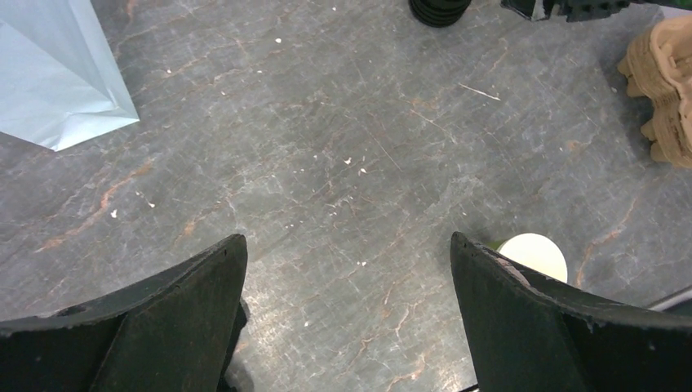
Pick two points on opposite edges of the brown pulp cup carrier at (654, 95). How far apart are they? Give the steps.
True span: about 19.6 cm
Endpoints: (654, 26), (654, 159)
Span in pixels = 159 - 26 = 133 px
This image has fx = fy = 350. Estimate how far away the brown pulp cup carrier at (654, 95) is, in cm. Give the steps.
Depth = focal length * true span / span in pixels = 350 * 19.6 / 133 = 51.6 cm
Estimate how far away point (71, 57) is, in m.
0.35
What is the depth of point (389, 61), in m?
0.53
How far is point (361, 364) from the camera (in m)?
0.47
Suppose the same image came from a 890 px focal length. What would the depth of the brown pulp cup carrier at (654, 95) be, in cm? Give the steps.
Depth = focal length * true span / span in pixels = 890 * 19.6 / 133 = 131.2 cm
